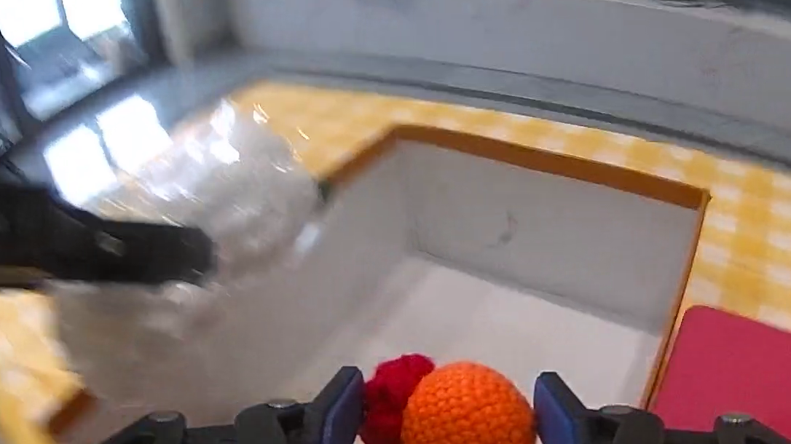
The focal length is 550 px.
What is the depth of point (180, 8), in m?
2.152
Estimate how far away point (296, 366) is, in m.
0.324
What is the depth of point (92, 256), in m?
0.113
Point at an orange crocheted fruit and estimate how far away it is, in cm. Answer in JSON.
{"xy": [469, 437], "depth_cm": 10.8}
